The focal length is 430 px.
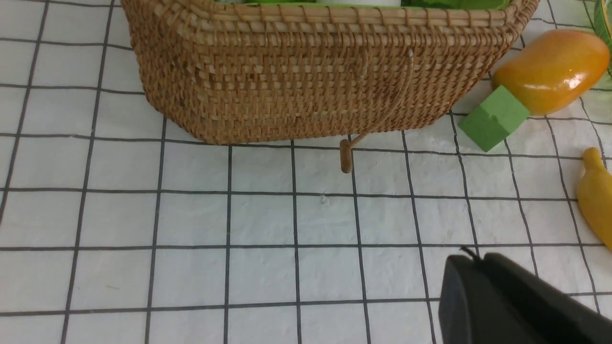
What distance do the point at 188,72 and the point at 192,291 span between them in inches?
5.54

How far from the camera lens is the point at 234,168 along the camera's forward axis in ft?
1.06

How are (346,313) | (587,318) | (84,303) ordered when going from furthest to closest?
(346,313) > (84,303) > (587,318)

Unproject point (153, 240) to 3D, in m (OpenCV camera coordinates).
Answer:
(-0.105, 0.043, 0.293)

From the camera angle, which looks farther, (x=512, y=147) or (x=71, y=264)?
(x=512, y=147)

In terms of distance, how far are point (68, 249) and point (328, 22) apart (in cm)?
21.6

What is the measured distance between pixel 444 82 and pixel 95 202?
0.832 ft

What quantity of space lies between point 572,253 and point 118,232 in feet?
1.14

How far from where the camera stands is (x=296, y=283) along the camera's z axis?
0.986 ft

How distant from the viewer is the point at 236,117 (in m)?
0.29

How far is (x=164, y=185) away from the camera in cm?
30.9

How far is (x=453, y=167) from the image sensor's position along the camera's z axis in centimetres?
36.1

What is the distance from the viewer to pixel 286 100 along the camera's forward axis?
28.3 centimetres

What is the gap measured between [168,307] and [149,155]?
11.0 cm

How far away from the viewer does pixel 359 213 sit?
32.9cm

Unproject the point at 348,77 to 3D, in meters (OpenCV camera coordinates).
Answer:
(0.024, -0.063, 0.271)

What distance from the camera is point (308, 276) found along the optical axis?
0.30 m

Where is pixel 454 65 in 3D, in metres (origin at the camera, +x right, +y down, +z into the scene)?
(0.094, -0.073, 0.281)

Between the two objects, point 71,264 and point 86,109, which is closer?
point 71,264

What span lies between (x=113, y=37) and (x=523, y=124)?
35.9 centimetres

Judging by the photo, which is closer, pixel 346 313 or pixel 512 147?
pixel 346 313

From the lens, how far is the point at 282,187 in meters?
0.33

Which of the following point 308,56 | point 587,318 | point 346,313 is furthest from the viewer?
point 346,313
